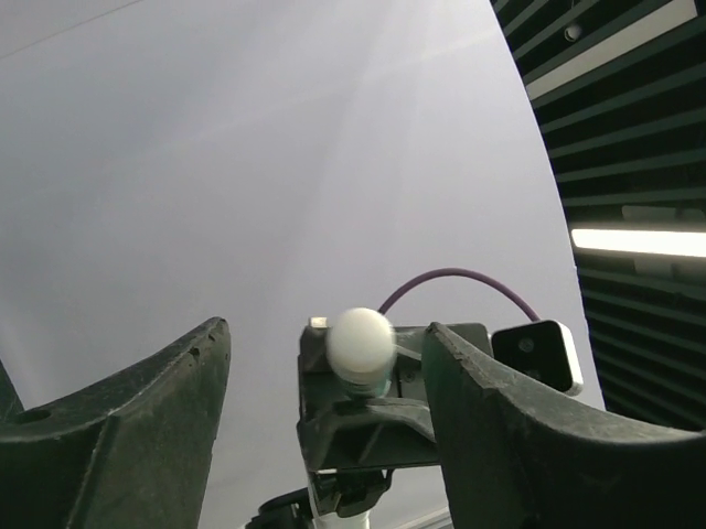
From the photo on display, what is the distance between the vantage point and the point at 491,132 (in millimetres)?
790

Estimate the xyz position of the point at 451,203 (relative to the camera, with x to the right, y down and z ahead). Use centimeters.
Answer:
(16.3, -10.1, 79.7)

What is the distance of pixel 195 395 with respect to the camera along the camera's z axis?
0.11 meters

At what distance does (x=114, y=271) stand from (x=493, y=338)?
68.2cm

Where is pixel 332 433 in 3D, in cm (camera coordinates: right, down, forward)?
(-0.9, 7.4, 20.6)

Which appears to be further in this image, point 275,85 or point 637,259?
point 637,259

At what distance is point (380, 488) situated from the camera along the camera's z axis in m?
0.35

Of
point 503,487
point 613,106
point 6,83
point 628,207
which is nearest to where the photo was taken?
point 503,487

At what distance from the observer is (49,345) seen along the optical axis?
0.77m

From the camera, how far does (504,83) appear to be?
2.580 feet

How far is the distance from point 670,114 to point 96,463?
8.290ft

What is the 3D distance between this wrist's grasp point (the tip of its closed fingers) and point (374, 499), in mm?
267

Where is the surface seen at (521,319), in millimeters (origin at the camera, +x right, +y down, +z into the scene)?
(290, 95, 836)

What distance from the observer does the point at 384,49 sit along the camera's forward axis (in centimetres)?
77.8

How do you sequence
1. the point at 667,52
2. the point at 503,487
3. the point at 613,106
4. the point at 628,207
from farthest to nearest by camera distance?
the point at 628,207, the point at 613,106, the point at 667,52, the point at 503,487

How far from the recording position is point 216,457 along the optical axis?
0.82 m

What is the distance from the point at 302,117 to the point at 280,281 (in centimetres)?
27.1

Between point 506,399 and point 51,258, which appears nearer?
point 506,399

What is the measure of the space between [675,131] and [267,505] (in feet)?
7.48

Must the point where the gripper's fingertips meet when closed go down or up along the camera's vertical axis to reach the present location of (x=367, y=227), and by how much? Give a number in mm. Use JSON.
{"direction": "up", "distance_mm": 80}

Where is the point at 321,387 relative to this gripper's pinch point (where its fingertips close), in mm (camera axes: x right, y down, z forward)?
(-7, 43, 91)

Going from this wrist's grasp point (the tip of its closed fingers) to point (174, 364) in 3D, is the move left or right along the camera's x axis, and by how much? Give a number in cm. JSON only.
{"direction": "left", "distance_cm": 2.9}

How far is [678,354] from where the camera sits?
259.3 cm

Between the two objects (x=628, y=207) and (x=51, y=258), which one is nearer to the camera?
(x=51, y=258)

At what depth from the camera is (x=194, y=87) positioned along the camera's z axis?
0.76m

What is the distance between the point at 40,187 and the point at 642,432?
0.89 metres

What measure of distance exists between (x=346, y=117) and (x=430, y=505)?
0.71 meters
